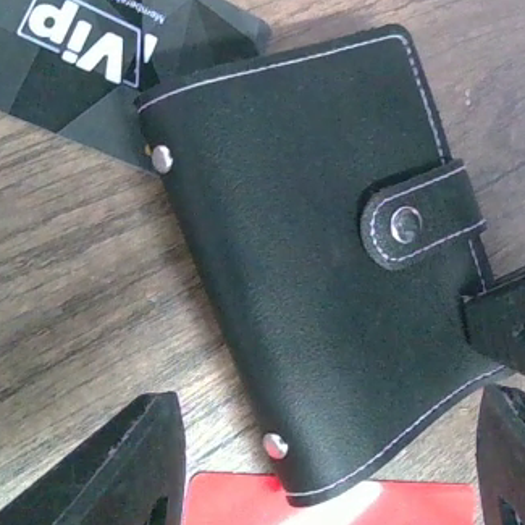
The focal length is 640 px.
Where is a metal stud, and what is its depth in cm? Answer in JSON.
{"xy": [277, 446], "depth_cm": 15.1}
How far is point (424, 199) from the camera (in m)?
0.169
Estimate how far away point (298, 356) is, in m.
0.151
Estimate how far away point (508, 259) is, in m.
0.206
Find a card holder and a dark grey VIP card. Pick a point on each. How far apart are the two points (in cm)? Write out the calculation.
Card holder: pixel (323, 199), depth ≈ 15.9 cm
Dark grey VIP card: pixel (7, 5), depth ≈ 14.9 cm
Offset in the image plane ≈ 8.8 cm
Depth offset = 15.9 - 14.9 = 1.0 cm
Straight-line distance = √(offset in the image plane² + depth offset²) = √(8.8² + 1.0²) = 8.9 cm
